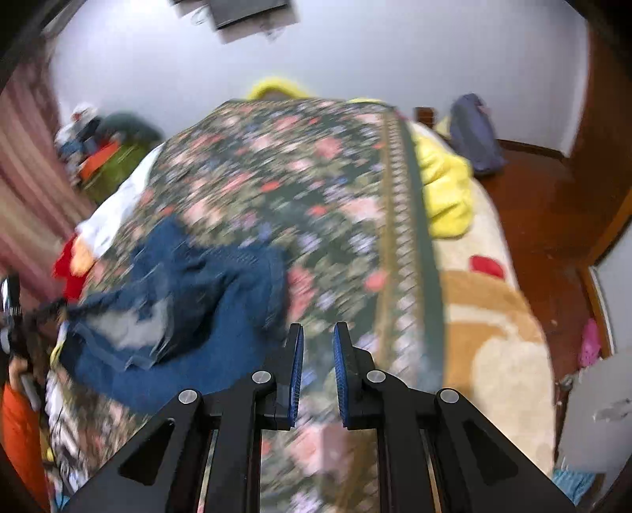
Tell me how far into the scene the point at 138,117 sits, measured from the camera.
The point at 138,117 lies at roughly 105.3 centimeters from the camera.
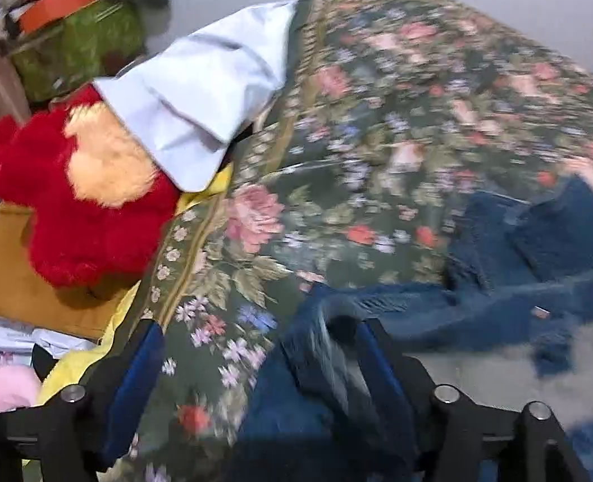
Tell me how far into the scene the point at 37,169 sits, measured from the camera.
The point at 37,169 lies at roughly 29.1 centimeters from the camera.
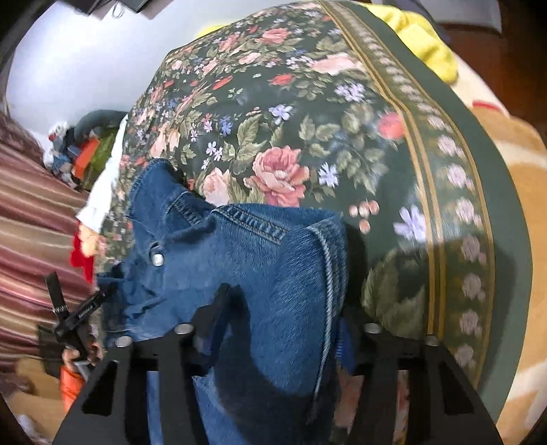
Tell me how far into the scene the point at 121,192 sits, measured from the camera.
The point at 121,192 lies at roughly 39.1 centimeters from the camera.
